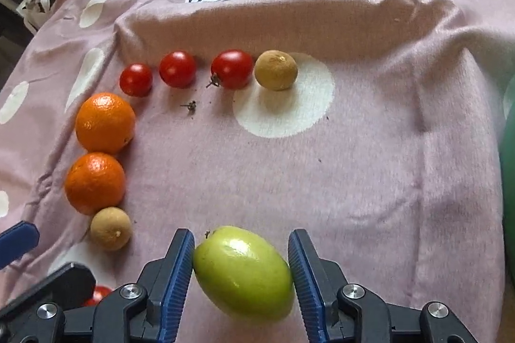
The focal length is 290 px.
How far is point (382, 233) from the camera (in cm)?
12.7
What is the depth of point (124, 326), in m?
0.06
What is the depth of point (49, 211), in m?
0.18
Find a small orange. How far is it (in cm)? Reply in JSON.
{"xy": [105, 121], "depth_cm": 18.1}
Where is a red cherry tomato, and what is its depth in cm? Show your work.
Location: (178, 66)
Edges: (177, 50), (177, 88)
Size in pixels = 88 - 50 = 38 px
Actual size ≈ 2.9 cm
Distance = focal length · actual size / size in pixels = 290 · 2.9 / 38 = 22.1 cm
